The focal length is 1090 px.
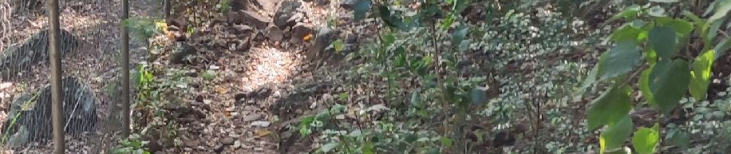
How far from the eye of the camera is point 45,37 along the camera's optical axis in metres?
3.91

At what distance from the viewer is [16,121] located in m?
3.84

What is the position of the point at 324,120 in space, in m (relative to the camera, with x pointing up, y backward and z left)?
(-0.19, -4.80, 0.18)

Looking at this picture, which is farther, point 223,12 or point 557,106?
point 223,12

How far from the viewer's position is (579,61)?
4.90 meters

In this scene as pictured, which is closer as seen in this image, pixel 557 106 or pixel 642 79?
pixel 642 79

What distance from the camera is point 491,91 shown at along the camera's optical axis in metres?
5.34

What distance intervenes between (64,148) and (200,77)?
2.68 meters

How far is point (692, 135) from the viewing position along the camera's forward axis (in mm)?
3953

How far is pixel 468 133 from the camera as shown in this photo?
5089 mm

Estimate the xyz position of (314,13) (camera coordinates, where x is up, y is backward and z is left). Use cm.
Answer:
(41, -714, 33)

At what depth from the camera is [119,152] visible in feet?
16.8

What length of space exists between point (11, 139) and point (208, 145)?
6.46 feet

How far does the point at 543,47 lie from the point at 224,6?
309cm

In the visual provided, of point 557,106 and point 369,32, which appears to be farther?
point 369,32

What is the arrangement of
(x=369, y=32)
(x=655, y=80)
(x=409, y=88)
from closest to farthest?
1. (x=655, y=80)
2. (x=409, y=88)
3. (x=369, y=32)

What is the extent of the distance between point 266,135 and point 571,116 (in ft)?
6.35

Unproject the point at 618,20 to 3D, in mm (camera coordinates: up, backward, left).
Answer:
(247, -4921, -1088)

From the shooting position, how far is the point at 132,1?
17.7ft

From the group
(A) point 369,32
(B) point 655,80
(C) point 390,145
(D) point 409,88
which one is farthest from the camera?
(A) point 369,32

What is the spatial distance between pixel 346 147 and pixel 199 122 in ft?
5.81

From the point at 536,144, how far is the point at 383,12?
0.79 meters

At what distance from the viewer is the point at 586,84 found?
6.48ft
